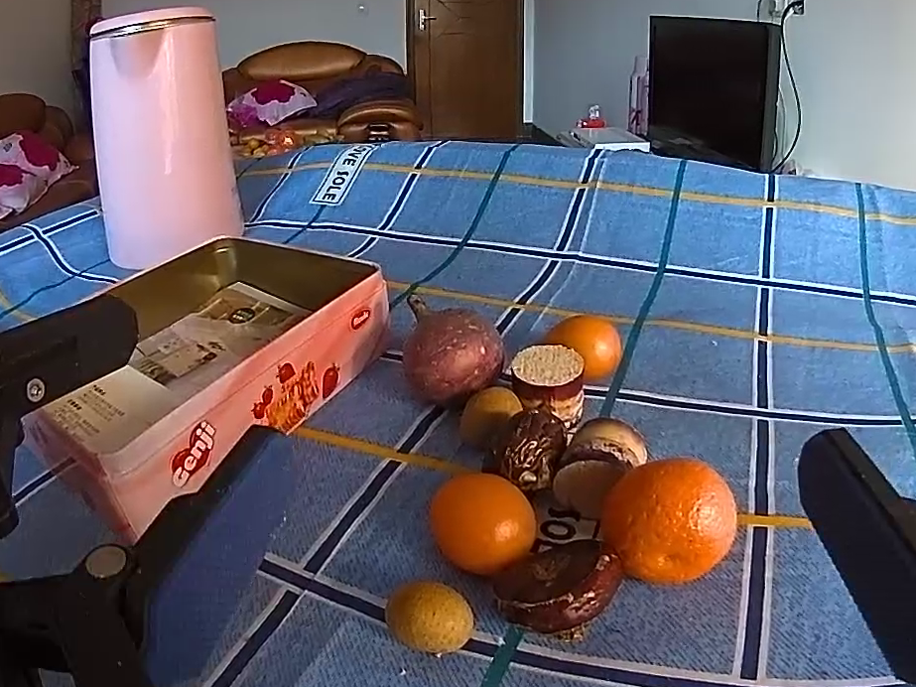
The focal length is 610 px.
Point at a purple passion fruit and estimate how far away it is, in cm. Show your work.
Pixel: (452, 360)
Edges: (445, 408), (459, 307)
Size in pixels = sqrt((459 - 445)**2 + (408 - 307)**2) = 102 px
Physical size ~ 4.8 cm
Distance = focal length * physical size / size in pixels = 610 * 4.8 / 102 = 28.7 cm
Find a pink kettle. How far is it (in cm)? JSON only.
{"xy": [167, 138], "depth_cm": 42.3}
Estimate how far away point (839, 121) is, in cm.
153.3
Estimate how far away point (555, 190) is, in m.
0.509
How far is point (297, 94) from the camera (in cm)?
338.6
